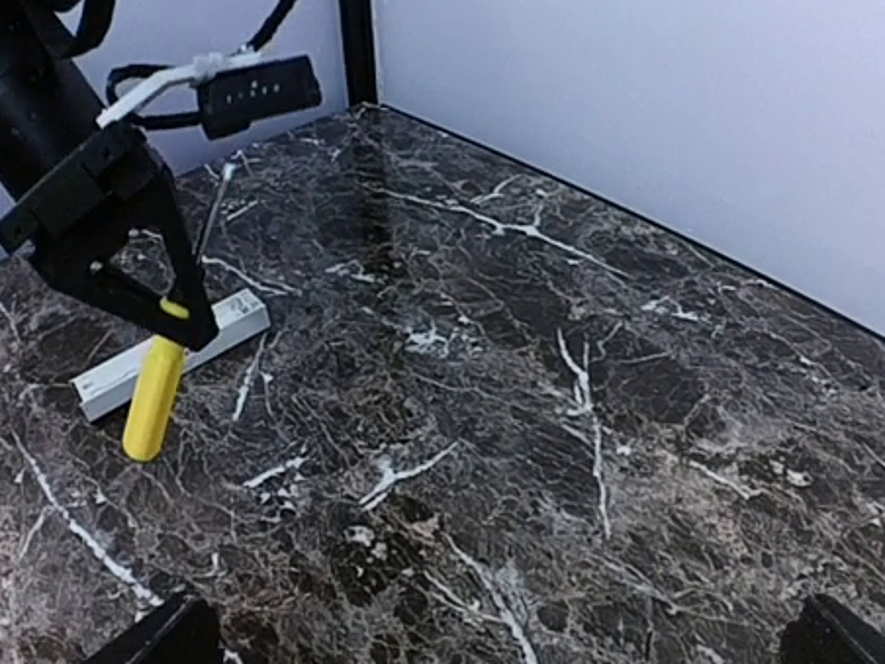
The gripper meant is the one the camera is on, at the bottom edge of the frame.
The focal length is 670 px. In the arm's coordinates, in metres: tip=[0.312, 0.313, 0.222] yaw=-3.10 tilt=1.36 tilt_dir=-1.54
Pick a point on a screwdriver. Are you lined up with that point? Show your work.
Screwdriver: pixel (165, 359)
Where the gripper would land, going straight down: below the image
Error right in the image ≈ -0.151 m
Error up in the image ≈ 0.163 m
Image right, in the arm's axes = (cos(yaw), sin(yaw)) = (cos(-3.10), sin(-3.10)) = (-0.999, -0.042)
Image up, in the arm's axes = (-sin(yaw), cos(yaw)) = (0.042, -0.999)
Move = error right × image right + error up × image up = -0.151 × (-0.999, -0.042) + 0.163 × (0.042, -0.999) = (0.158, -0.156) m
Goal = tip + move = (0.312, 0.313) + (0.158, -0.156) = (0.470, 0.157) m
Length of the move = √(0.158² + (-0.156)²) = 0.222 m
Lined up (within 0.02 m)? 0.222 ≥ 0.02, so no
